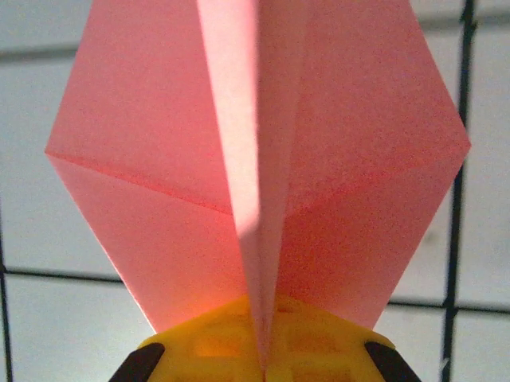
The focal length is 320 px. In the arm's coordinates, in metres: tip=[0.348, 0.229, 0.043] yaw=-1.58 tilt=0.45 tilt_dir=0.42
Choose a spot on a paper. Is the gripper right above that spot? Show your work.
Paper: pixel (199, 162)
Going straight down, the gripper lands at: (277, 275)
Error right in the picture ≈ -0.007 m
Error up in the picture ≈ 0.043 m
Picture right, in the arm's axes = (cos(yaw), sin(yaw)) = (cos(-1.58), sin(-1.58)) = (-0.009, -1.000)
Picture up, in the arm's axes = (-sin(yaw), cos(yaw)) = (1.000, -0.009)
Move = error right · picture right + error up · picture up = -0.007 · (-0.009, -1.000) + 0.043 · (1.000, -0.009) = (0.043, 0.007) m
Target = tip + move = (0.348, 0.229) + (0.043, 0.007) = (0.391, 0.236) m
Distance to move = √(0.043² + 0.007²) = 0.044 m
Lined up (within 0.02 m)? 0.044 ≥ 0.02, so no
